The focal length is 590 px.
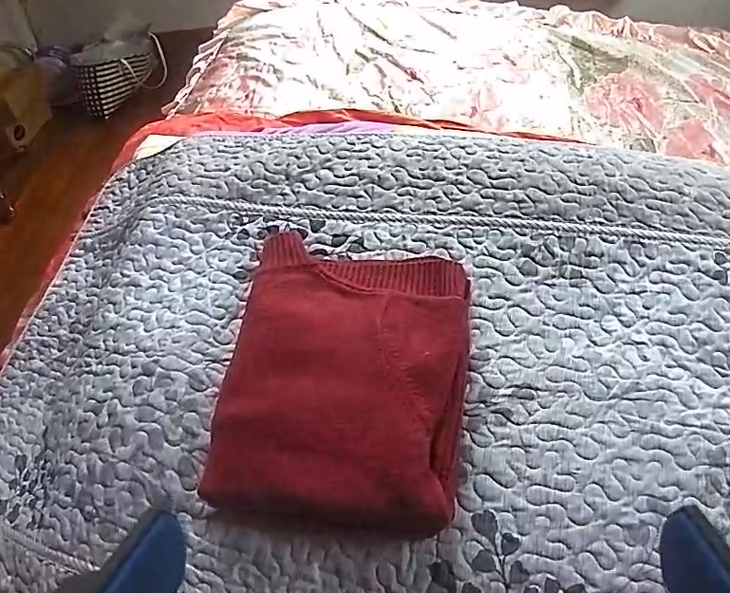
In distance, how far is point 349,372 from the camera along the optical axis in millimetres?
540

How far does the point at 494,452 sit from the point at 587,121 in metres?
0.836

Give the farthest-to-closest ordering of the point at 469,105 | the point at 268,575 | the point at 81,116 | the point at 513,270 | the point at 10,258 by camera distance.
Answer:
the point at 81,116, the point at 10,258, the point at 469,105, the point at 513,270, the point at 268,575

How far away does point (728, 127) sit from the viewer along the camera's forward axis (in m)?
1.044

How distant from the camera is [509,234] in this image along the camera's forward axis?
65.4 centimetres

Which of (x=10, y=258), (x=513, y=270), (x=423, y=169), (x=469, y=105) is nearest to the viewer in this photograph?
(x=513, y=270)

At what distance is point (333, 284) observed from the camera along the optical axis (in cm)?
63.1

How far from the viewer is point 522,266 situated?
632 mm

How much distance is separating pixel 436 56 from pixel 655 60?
0.523 metres

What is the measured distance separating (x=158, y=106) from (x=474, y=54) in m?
1.388

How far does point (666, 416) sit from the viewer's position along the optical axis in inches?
19.85

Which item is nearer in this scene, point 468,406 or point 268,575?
point 268,575

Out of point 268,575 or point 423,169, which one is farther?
point 423,169

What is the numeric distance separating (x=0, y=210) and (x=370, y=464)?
203.8 centimetres

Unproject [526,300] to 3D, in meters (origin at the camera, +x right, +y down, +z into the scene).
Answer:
(0.172, 0.003, 0.609)

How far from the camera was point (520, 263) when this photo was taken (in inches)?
24.97

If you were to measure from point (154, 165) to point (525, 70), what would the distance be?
829 mm

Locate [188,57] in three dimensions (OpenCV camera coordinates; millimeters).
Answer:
(-753, -1010, 2232)

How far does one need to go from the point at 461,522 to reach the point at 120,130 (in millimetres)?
2108

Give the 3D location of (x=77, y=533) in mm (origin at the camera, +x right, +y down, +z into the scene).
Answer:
(-299, 230, 505)

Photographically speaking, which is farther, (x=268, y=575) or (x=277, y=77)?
(x=277, y=77)

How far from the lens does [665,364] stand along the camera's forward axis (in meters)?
0.536

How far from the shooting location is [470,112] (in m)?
1.149
